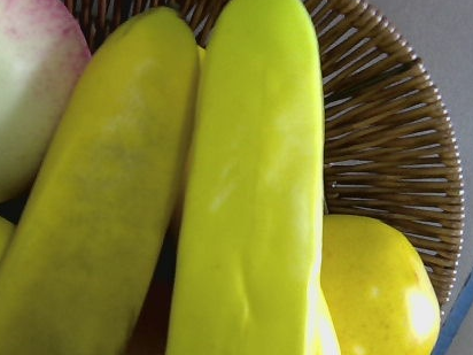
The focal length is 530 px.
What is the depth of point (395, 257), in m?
0.19
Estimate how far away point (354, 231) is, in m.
0.19
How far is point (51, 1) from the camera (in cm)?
15.7
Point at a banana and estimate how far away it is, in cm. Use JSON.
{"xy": [44, 348], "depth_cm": 13.4}
